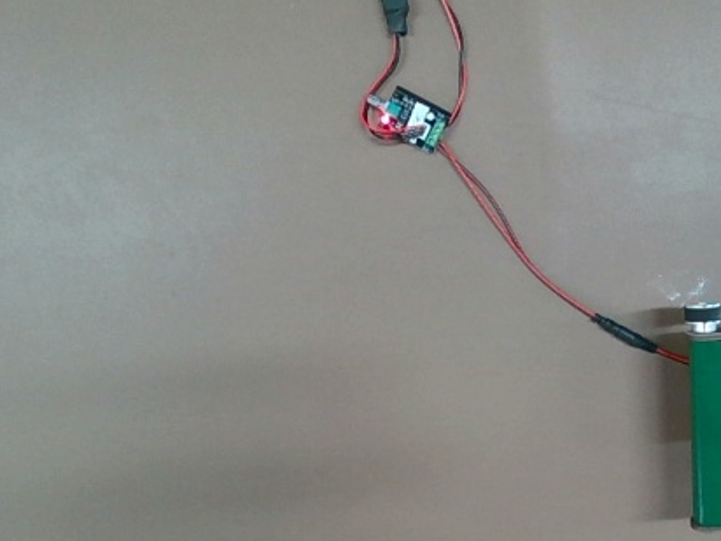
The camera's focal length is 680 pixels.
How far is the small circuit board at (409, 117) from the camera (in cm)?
53.5
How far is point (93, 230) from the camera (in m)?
0.569
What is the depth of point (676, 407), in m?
0.587
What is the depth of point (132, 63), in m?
0.542
